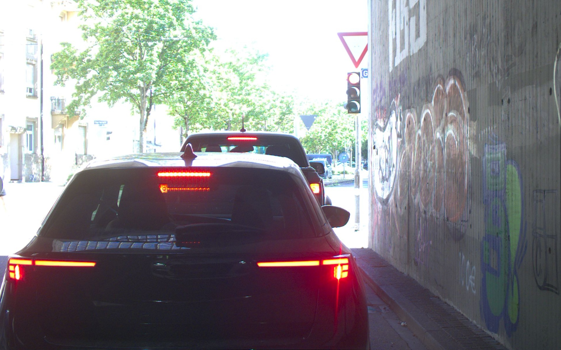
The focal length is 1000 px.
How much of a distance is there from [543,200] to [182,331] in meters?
3.25

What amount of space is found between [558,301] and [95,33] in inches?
2080

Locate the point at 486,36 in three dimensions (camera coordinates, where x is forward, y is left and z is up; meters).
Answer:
(8.19, -1.70, 1.10)

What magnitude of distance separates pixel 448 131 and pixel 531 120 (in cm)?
303

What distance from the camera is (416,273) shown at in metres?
11.9

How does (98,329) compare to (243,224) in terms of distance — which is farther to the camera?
(243,224)

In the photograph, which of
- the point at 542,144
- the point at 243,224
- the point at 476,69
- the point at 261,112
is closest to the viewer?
the point at 243,224

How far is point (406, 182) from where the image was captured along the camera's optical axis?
1274 cm

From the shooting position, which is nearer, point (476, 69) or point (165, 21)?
point (476, 69)

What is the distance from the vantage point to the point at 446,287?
1009cm

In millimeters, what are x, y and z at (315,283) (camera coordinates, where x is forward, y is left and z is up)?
(4380, -160, -489)

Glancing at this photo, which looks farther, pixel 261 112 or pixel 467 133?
pixel 261 112

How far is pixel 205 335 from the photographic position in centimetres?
422

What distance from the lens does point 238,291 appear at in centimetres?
427

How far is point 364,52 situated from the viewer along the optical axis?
19.6 metres

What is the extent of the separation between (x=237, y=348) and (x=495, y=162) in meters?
4.13

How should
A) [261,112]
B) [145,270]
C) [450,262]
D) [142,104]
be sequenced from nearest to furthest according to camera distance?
[145,270] < [450,262] < [142,104] < [261,112]

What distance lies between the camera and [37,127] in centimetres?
5834

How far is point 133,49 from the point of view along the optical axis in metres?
60.5

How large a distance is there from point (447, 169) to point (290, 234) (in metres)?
5.66

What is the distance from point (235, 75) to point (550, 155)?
6004cm

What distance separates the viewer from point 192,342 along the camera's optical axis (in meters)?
4.28

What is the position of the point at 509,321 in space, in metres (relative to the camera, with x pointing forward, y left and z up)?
(7.45, -1.72, -1.11)
